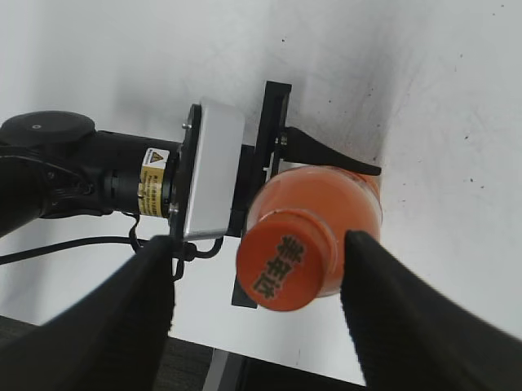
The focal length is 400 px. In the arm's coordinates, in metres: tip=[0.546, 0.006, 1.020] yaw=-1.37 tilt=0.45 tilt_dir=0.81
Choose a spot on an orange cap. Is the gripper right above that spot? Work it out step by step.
Orange cap: at (283, 254)
Where the gripper would land: (267, 256)
Error right in the picture ~ 0.006 m
Error up in the picture ~ 0.001 m
Picture right, in the arm's axes = (cos(yaw), sin(yaw)) = (cos(-1.37), sin(-1.37)) = (0.199, -0.980)
Picture up, in the arm's axes = (-sin(yaw), cos(yaw)) = (0.980, 0.199)
Move = error right * picture right + error up * picture up = 0.006 * (0.199, -0.980) + 0.001 * (0.980, 0.199) = (0.002, -0.006) m
New position = tip + move = (0.546, 0.006) + (0.002, -0.006) = (0.548, 0.000) m
Distance to move = sqrt(0.002**2 + (-0.006)**2) = 0.006 m
Lined up (within 0.02 m)? 0.006 < 0.02, so yes
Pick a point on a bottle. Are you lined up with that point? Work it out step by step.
Bottle: at (302, 215)
Where the gripper would land: (267, 256)
Error right in the picture ~ 0.011 m
Error up in the picture ~ 0.012 m
Picture right, in the arm's axes = (cos(yaw), sin(yaw)) = (cos(-1.37), sin(-1.37)) = (0.199, -0.980)
Picture up, in the arm's axes = (-sin(yaw), cos(yaw)) = (0.980, 0.199)
Move = error right * picture right + error up * picture up = 0.011 * (0.199, -0.980) + 0.012 * (0.980, 0.199) = (0.014, -0.008) m
New position = tip + move = (0.546, 0.006) + (0.014, -0.008) = (0.560, -0.002) m
Distance to move = sqrt(0.014**2 + (-0.008)**2) = 0.016 m
Lined up (within 0.02 m)? 0.016 < 0.02, so yes
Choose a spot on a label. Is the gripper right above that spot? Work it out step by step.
Label: at (155, 160)
Where the gripper would land: (267, 256)
Error right in the picture ~ -0.108 m
Error up in the picture ~ 0.030 m
Picture right, in the arm's axes = (cos(yaw), sin(yaw)) = (cos(-1.37), sin(-1.37)) = (0.199, -0.980)
Picture up, in the arm's axes = (-sin(yaw), cos(yaw)) = (0.980, 0.199)
Move = error right * picture right + error up * picture up = -0.108 * (0.199, -0.980) + 0.030 * (0.980, 0.199) = (0.008, 0.112) m
New position = tip + move = (0.546, 0.006) + (0.008, 0.112) = (0.554, 0.118) m
Distance to move = sqrt(0.008**2 + 0.112**2) = 0.112 m
Lined up (within 0.02 m)? 0.112 >= 0.02, so no
